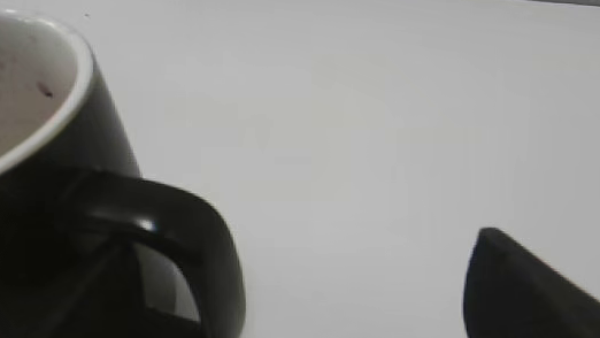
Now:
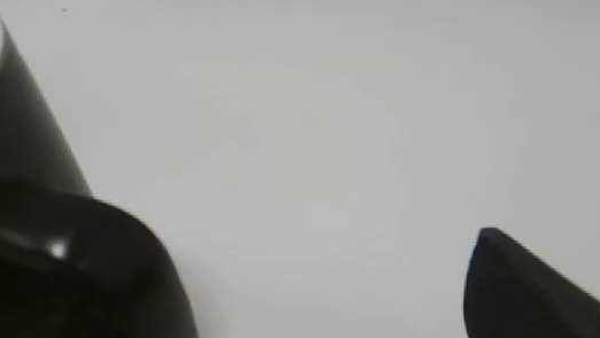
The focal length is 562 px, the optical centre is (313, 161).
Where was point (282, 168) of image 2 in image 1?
[295, 165]
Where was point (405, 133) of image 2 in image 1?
[405, 135]
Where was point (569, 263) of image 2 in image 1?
[548, 250]
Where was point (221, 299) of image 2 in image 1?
[247, 278]
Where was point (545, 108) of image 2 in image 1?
[530, 113]
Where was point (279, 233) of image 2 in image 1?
[296, 222]
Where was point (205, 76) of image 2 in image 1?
[221, 80]
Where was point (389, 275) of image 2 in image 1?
[392, 258]
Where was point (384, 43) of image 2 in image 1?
[385, 51]
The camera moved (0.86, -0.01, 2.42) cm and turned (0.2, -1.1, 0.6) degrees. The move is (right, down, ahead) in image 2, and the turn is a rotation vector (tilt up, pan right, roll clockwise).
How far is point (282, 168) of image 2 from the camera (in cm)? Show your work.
Same point in image 1: (295, 165)
Lens distortion: small
With the camera's turn undone = (295, 165) rotated by (-0.2, 1.1, -0.6) degrees = (306, 167)
Shift in x = 306 - 282 = 24 px
Pixels from centre = 306 - 313 = -7 px
Depth = (focal length * move right - pixels from centre * move ahead) / shift = (562 * 0.86 - (-7) * 2.42) / 24 = (483.32 - (-16.94)) / 24 = 500.26 / 24 = 20.8 cm
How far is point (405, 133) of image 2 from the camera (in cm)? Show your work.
Same point in image 1: (405, 135)
Lens distortion: small
With the camera's turn undone = (405, 135) rotated by (-0.2, 1.1, -0.6) degrees = (416, 136)
Shift in x = 416 - 405 = 11 px
Pixels from centre = 416 - 313 = 103 px
Depth = (focal length * move right - pixels from centre * move ahead) / shift = (562 * 0.86 - 103 * 2.42) / 11 = (483.32 - 249.26) / 11 = 234.06 / 11 = 21.3 cm
